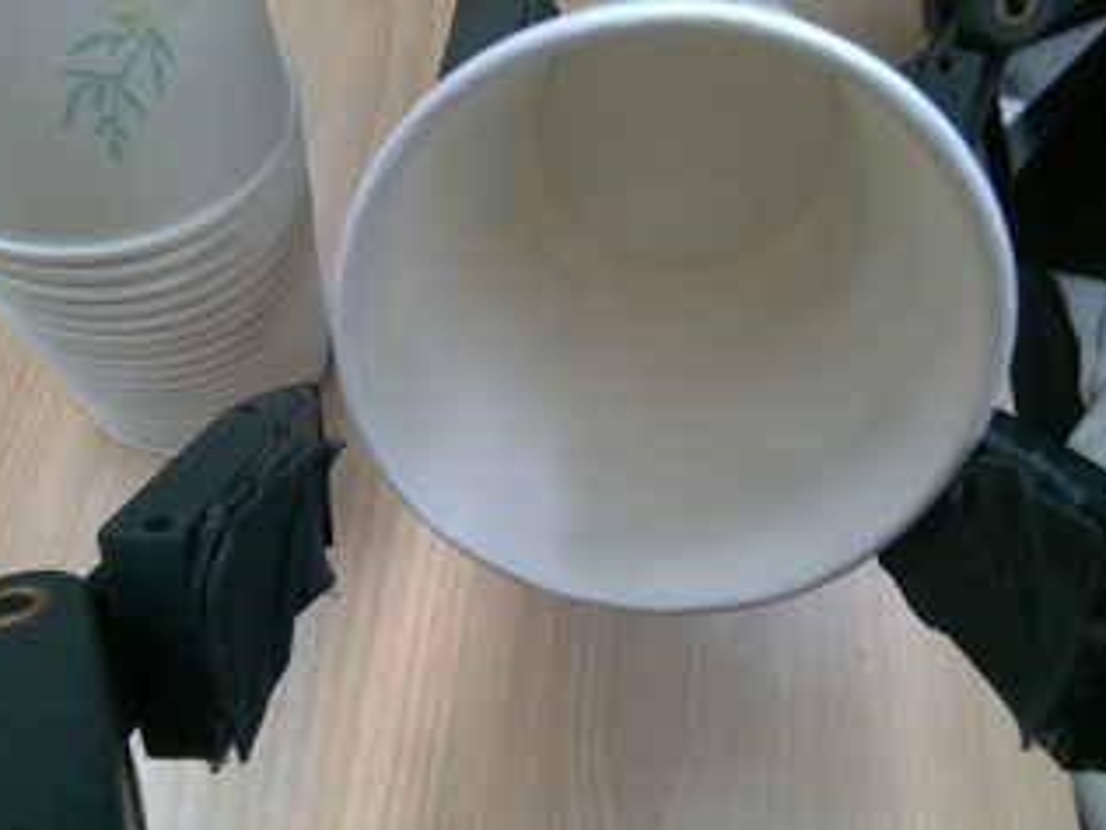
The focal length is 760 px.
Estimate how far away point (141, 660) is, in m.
0.069
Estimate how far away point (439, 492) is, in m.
0.088
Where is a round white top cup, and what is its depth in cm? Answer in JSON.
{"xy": [673, 302], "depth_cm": 13.1}
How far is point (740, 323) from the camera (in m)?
0.121
